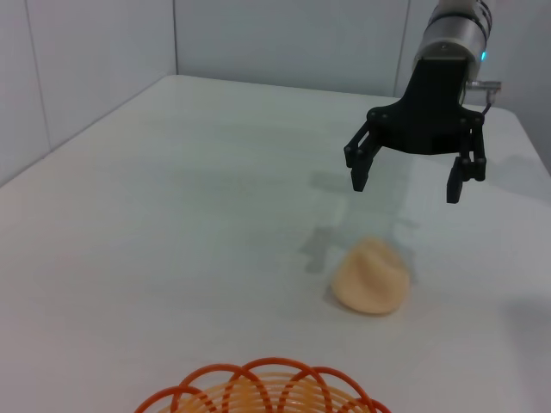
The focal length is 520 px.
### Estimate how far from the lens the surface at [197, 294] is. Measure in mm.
About 409 mm.

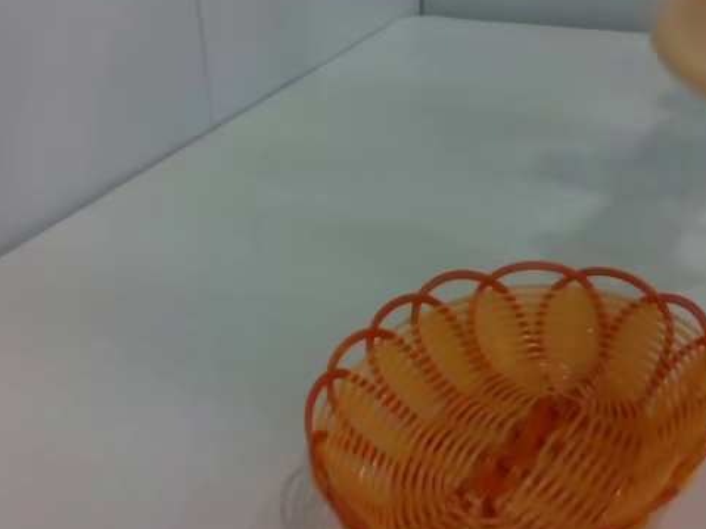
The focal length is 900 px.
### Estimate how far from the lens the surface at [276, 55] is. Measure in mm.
About 710 mm.

